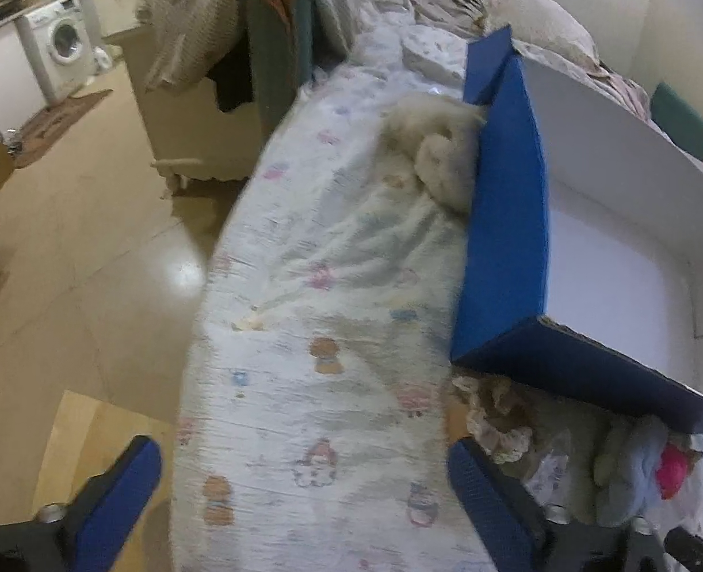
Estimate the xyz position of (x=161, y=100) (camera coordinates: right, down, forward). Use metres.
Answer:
(-0.441, -0.479, 0.700)

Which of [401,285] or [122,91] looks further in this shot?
[122,91]

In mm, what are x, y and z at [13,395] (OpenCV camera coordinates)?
(-862, 248, 566)

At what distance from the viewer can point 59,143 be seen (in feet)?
4.138

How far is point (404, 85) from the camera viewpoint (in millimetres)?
501

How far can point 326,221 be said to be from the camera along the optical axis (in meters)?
0.294

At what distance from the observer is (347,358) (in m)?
0.227

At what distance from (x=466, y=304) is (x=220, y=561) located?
0.224 metres

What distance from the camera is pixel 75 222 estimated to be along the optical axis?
92.6 cm

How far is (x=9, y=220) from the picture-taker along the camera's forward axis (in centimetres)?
92.3

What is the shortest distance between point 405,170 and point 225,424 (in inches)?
11.38

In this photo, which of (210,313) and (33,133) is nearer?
(210,313)

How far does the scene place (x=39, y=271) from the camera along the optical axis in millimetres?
796

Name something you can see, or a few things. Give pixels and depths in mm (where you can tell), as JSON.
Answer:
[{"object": "tiled floor", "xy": [67, 266], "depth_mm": 818}, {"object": "washing machine", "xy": [64, 42]}, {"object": "cream fluffy toy", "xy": [441, 151], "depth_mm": 298}]

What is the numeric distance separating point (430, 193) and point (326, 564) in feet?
1.008

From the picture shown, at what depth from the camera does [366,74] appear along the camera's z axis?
0.461 meters

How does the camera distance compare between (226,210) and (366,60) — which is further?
(226,210)

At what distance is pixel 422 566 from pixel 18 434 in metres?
0.943
